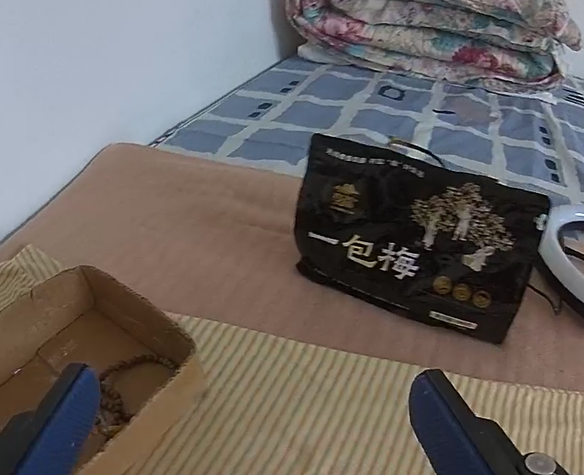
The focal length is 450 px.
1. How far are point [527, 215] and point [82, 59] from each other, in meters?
The distance from point [527, 215] to point [82, 59] is 0.618m.
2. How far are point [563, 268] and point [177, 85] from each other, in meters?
The distance from point [563, 268] to point [177, 85] is 0.729m.
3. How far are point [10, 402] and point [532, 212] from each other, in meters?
The distance from point [10, 402] to point [532, 212] is 0.490m.
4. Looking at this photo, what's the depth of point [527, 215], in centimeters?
Point [527, 215] sits 34.5cm from the camera.
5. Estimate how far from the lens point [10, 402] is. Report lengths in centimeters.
The z-distance from the camera to point [10, 402] is 32.8cm.
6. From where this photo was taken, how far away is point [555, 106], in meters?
Relative to the camera, point [555, 106] sits at a depth of 0.958m.
